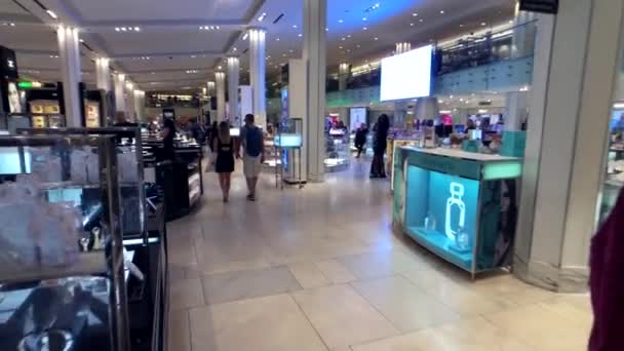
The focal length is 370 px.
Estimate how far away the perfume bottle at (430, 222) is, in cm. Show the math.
Opposite edges: (430, 212), (430, 230)
Actual size ≈ 22.2 cm
Size in the image = 230 - 212 = 18 px
Distance from the camera = focal length × actual size / size in the image = 370 × 22.2 / 18 = 456.3 cm
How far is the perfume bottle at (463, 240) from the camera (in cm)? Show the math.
Opposite edges: (461, 226), (462, 251)
Actual size ≈ 26.6 cm
Size in the image = √((462 - 461)² + (251 - 226)²) = 25 px
Distance from the camera = focal length × actual size / size in the image = 370 × 26.6 / 25 = 393.7 cm
